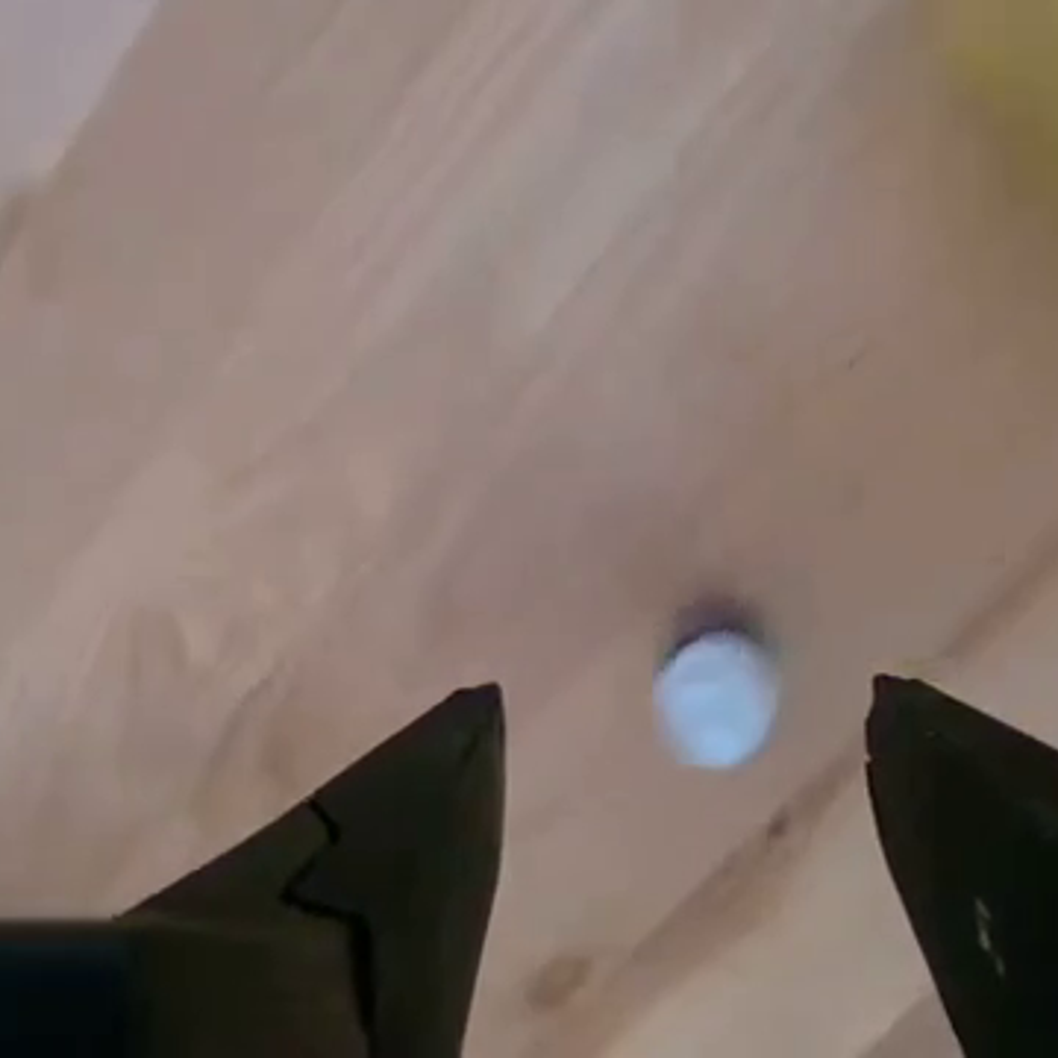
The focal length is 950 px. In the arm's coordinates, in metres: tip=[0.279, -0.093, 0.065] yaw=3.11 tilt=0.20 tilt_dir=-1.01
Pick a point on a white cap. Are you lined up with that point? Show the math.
White cap: pixel (715, 700)
Going straight down, the gripper lands at: (686, 564)
Offset right in the image ≈ 0.005 m
Offset up in the image ≈ -0.013 m
Image right, in the arm's axes = (cos(yaw), sin(yaw)) = (cos(3.11), sin(3.11)) = (-1.000, 0.032)
Image up, in the arm's axes = (-sin(yaw), cos(yaw)) = (-0.032, -1.000)
Move = offset right × image right + offset up × image up = 0.005 × (-1.000, 0.032) + (-0.013) × (-0.032, -1.000) = (-0.005, 0.013) m
Target = tip + move = (0.279, -0.093) + (-0.005, 0.013) = (0.274, -0.080) m
Length of the move = √((-0.005)² + 0.013²) = 0.014 m
Lined up (within 0.02 m)? 0.014 < 0.02, so yes
